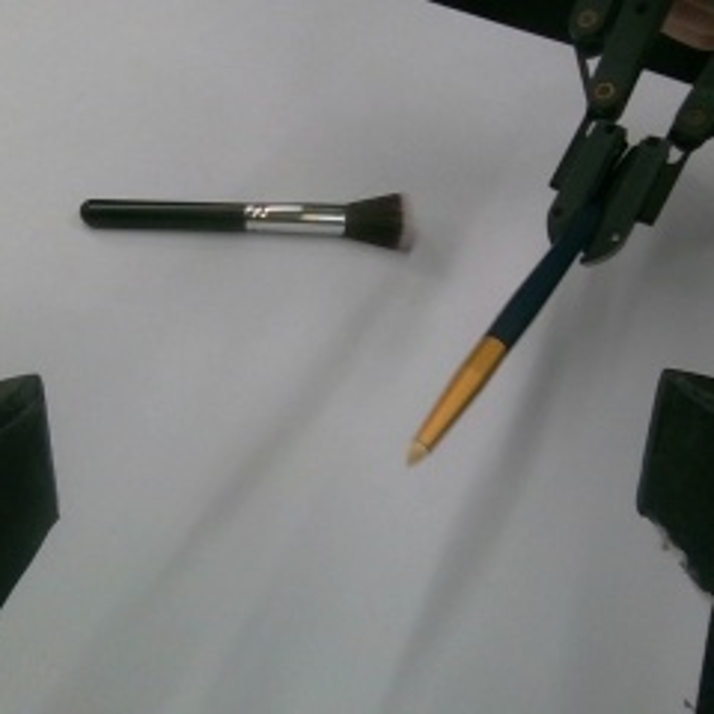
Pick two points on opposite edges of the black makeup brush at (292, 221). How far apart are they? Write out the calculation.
Real size ≈ 14.4 cm
Endpoints: (84, 221), (406, 221)
Size in the image = 406 - 84 = 322 px
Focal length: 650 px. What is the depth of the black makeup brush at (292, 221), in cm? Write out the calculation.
Depth = focal length * real size / size in the image = 650 * 14.4 / 322 = 29.1 cm
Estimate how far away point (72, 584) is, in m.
0.191
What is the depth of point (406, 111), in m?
0.381
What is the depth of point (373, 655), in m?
0.187
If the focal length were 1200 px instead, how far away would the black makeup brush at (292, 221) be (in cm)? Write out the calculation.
Depth = focal length * real size / size in the image = 1200 * 14.4 / 322 = 53.7 cm
